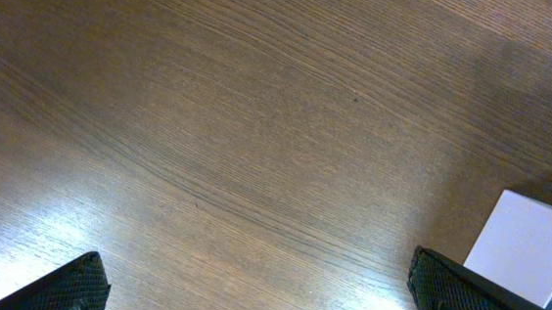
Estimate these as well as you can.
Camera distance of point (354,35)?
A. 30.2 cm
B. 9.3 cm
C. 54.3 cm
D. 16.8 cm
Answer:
A
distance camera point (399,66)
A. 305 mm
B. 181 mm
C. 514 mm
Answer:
A
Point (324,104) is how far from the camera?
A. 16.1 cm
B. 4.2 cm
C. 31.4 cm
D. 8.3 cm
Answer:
C
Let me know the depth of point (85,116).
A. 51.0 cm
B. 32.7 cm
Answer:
B
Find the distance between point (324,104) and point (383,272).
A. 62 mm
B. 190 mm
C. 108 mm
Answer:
B
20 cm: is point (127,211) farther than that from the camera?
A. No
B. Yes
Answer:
B
